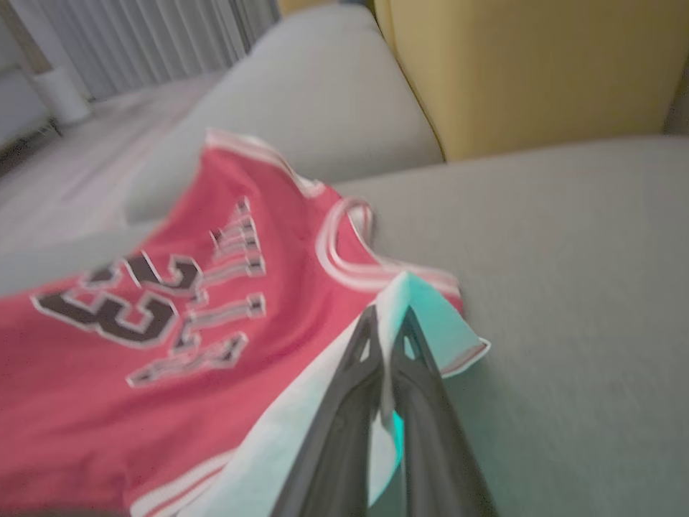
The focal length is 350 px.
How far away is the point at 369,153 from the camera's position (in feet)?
1.87

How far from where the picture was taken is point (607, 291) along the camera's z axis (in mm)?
210

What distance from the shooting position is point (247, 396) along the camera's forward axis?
0.627ft

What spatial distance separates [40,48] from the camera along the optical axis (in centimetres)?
285.2

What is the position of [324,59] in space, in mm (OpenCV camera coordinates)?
(-50, -534, 1002)

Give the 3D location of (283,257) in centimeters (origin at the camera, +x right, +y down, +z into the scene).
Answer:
(-4.3, 0.0, 26.4)

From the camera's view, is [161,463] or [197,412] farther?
[197,412]

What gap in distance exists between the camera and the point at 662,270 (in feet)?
0.70

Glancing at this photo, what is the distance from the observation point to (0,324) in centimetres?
22.2

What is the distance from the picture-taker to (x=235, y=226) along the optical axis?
0.985 feet

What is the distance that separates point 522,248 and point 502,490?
17.0 cm

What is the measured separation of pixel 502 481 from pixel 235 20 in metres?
3.79

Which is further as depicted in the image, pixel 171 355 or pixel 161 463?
pixel 171 355

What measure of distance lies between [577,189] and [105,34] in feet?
13.61

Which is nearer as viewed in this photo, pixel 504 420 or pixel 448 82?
pixel 504 420

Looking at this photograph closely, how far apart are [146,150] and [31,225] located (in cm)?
65.6

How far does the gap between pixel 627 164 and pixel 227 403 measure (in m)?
0.41

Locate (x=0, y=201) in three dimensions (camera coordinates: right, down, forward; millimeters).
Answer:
(-1743, -287, 1936)

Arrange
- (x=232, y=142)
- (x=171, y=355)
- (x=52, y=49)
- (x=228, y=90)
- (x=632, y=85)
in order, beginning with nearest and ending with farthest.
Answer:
(x=171, y=355), (x=232, y=142), (x=632, y=85), (x=228, y=90), (x=52, y=49)

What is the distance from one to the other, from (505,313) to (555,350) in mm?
37

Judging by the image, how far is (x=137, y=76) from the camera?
3.48m

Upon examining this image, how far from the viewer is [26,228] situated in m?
1.57

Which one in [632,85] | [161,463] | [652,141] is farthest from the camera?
[632,85]
